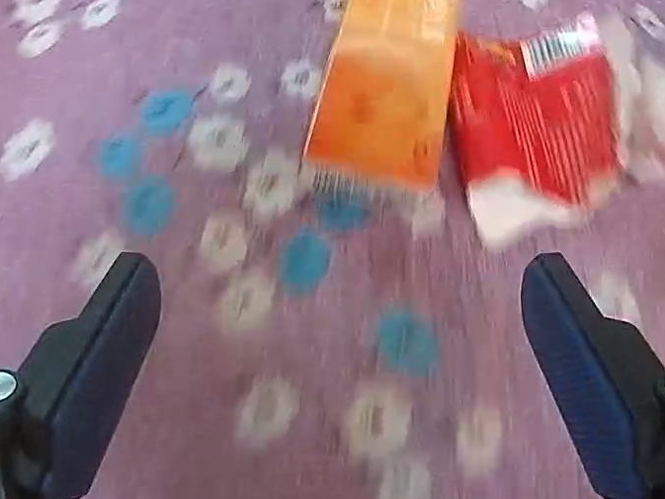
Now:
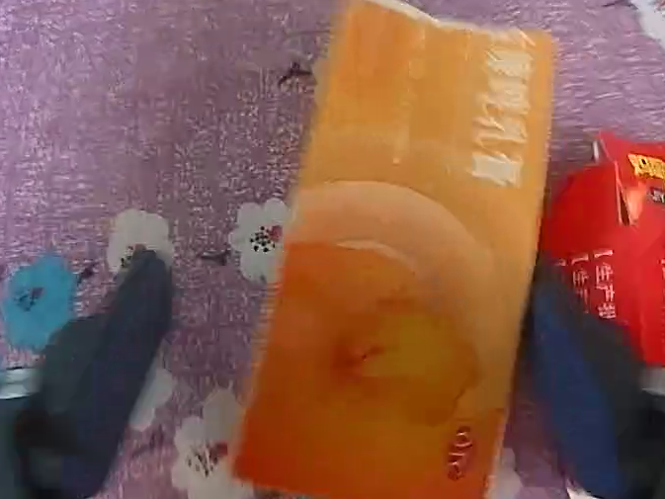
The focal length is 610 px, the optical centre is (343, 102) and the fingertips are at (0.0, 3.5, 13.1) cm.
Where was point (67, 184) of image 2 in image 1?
[185, 53]
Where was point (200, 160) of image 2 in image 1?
[264, 42]
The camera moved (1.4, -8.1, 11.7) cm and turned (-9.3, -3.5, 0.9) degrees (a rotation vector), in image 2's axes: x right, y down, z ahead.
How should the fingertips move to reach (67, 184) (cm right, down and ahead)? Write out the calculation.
In image 1: (185, 53)
Lens distortion: large, but it has little effect on this depth
Corrected for the turn = (185, 53) rotated by (9.3, 3.5, -0.9) degrees = (219, -45)
Parallax in y = -45 - 184 = -229 px
Pixels from centre = -45 - 102 = -147 px
Depth = (focal length · move down - pixels from centre · move ahead) / parallax = (610 · (-8.1) - (-147) · 11.7) / (-229) = (-4941 - (-1719.9)) / (-229) = -3221.1 / (-229) = 14.1 cm
Right of the camera ≈ -6.9 cm
Down from the camera ≈ 2.1 cm
From the fingertips = (right, down, depth) - fingertips = (-6.9, 2.1, 14.1) - (0.0, 3.5, 13.1) = (-6.9, -1.4, 1.0) cm
If I closed now, would that point be between the fingertips? no
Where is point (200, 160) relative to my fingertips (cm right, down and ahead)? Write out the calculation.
In image 1: (264, 42)
Lens distortion: small
Corrected for the turn = (264, 42) rotated by (9.3, 3.5, -0.9) degrees = (298, -59)
Parallax in y = -59 - 160 = -219 px
Pixels from centre = -59 - 102 = -161 px
Depth = (focal length · move down - pixels from centre · move ahead) / parallax = (610 · (-8.1) - (-161) · 11.7) / (-219) = (-4941 - (-1883.7)) / (-219) = -3057.3 / (-219) = 14.0 cm
Right of the camera = (x - centre x) · depth / focal length = (200 - 343) · 14.0 / 610 = -3.3 cm
Down from the camera = (y - centre y) · depth / focal length = (160 - 102) · 14.0 / 610 = 1.3 cm
From the fingertips = (right, down, depth) - fingertips = (-3.3, 1.3, 14.0) - (0.0, 3.5, 13.1) = (-3.3, -2.2, 0.9) cm
If I closed now, would that point be between the fingertips? no
